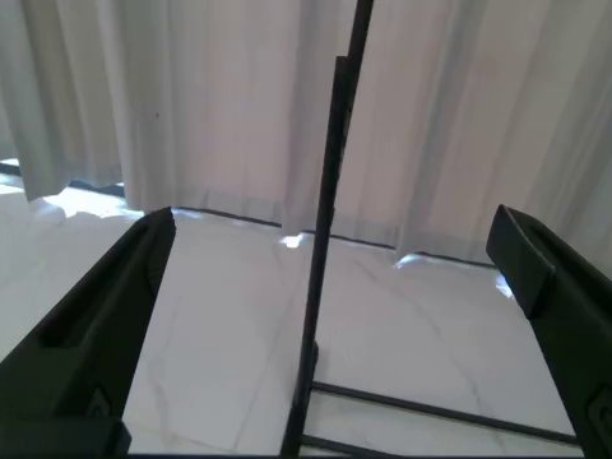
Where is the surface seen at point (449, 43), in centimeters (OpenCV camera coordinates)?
(40.4, -52.2, 116.4)

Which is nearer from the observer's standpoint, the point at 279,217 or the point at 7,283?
the point at 7,283

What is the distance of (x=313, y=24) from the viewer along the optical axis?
120.6 cm

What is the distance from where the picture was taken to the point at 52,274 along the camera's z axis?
1200mm

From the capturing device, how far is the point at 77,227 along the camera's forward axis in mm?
1411

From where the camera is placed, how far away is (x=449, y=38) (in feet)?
3.795

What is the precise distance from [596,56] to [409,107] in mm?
501

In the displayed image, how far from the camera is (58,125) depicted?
1483 mm

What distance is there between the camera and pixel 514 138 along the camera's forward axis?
1.306 meters

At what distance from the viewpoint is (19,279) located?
1168 millimetres

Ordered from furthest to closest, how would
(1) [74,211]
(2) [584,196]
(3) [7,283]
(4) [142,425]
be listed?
(1) [74,211] → (2) [584,196] → (3) [7,283] → (4) [142,425]

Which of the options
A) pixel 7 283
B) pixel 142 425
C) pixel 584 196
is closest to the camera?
pixel 142 425

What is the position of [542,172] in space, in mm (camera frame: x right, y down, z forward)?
(754, -181, 1320)

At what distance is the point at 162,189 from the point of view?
1540 mm

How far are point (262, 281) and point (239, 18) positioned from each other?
80.6cm

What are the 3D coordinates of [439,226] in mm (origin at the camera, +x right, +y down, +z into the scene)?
(483, -11, 1503)

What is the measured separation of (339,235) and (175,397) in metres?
0.842

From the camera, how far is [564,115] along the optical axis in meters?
1.215

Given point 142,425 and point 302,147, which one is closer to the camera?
point 142,425

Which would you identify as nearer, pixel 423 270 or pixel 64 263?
pixel 64 263

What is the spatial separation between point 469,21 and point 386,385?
1006 millimetres

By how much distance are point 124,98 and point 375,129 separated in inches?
31.86

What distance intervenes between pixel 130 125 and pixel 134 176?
7.38 inches
